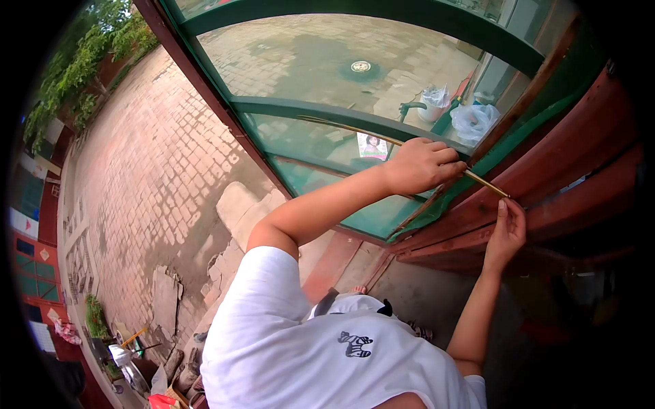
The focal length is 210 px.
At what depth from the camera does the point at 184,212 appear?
87.08 inches

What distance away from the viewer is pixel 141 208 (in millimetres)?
2452

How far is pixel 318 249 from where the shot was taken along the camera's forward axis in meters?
1.60

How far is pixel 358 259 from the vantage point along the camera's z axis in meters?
1.50

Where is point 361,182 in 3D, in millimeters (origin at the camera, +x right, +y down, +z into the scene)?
(48, -45, 315)

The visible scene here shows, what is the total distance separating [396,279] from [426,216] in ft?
3.37

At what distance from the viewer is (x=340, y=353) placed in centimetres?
18.6

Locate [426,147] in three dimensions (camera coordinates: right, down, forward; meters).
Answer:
(0.139, -0.093, 0.268)

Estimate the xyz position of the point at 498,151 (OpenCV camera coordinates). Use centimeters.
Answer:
(23.0, -8.2, 20.7)

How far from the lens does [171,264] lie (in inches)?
80.77

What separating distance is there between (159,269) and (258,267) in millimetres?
2957

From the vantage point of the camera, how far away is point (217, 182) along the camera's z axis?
2207 mm

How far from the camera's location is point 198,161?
2.38 metres

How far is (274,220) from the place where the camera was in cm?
31.6

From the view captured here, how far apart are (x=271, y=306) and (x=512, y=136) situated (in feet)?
1.15
